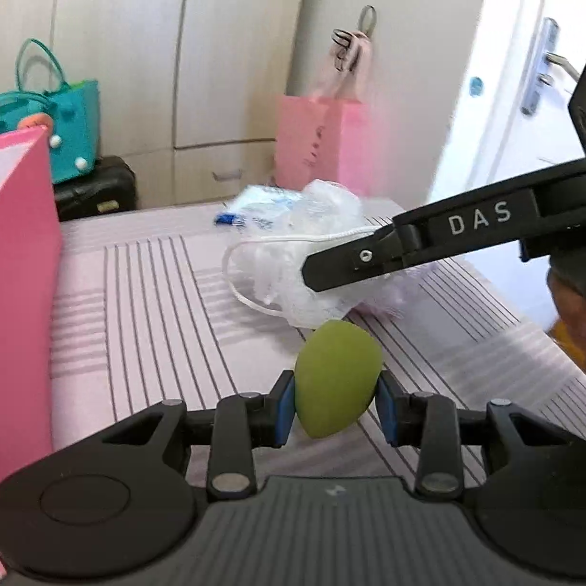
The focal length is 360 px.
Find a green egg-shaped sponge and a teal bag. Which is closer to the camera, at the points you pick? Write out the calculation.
Green egg-shaped sponge: pixel (337, 368), depth ≈ 13.3 cm
Teal bag: pixel (71, 107), depth ≈ 51.5 cm
Compare the depths: 13.3 < 51.5
Closer to the camera: green egg-shaped sponge
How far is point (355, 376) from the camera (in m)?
0.133
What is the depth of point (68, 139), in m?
0.553
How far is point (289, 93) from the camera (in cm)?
100.3
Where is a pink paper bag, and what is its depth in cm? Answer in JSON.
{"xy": [324, 137], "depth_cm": 73.8}
